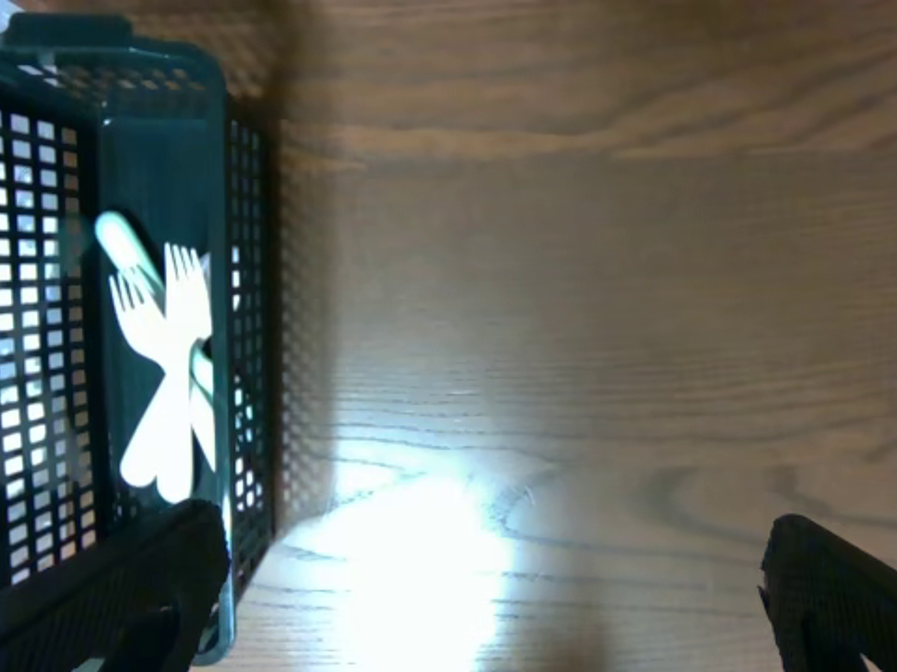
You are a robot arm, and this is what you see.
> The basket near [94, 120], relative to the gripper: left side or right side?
left
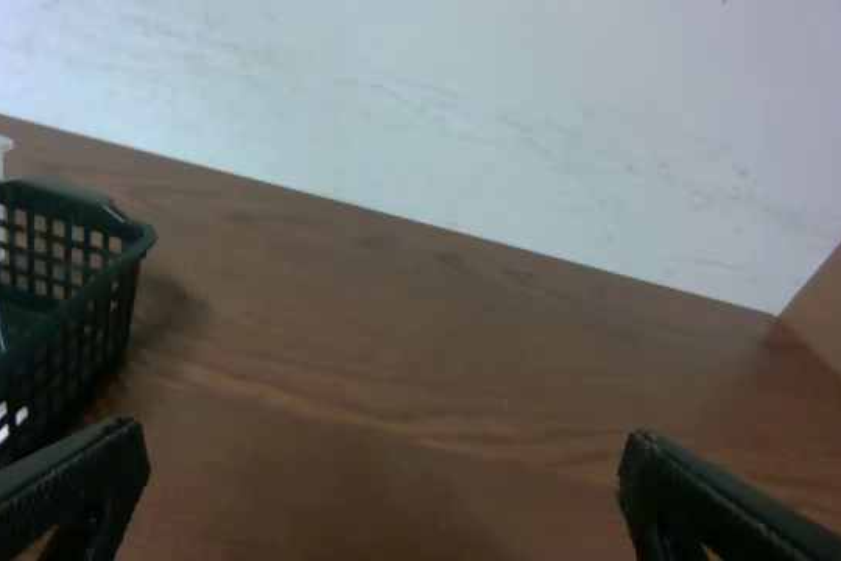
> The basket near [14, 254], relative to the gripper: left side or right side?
left
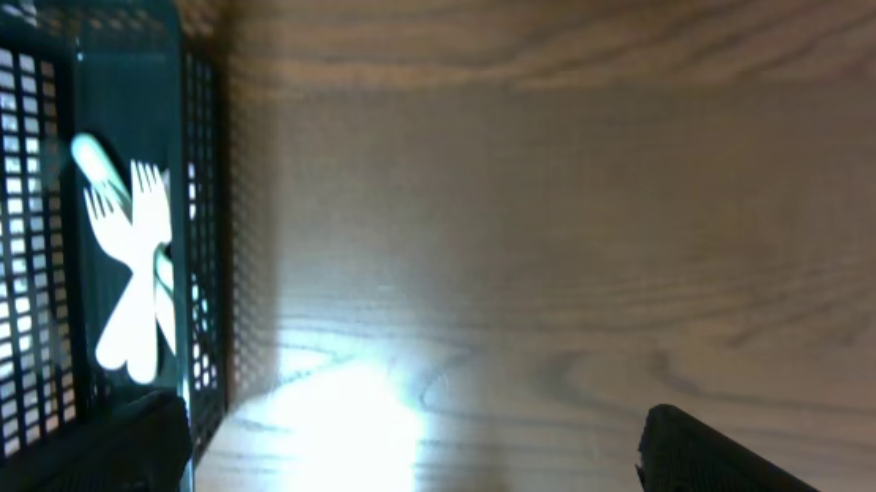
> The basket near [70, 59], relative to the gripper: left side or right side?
left
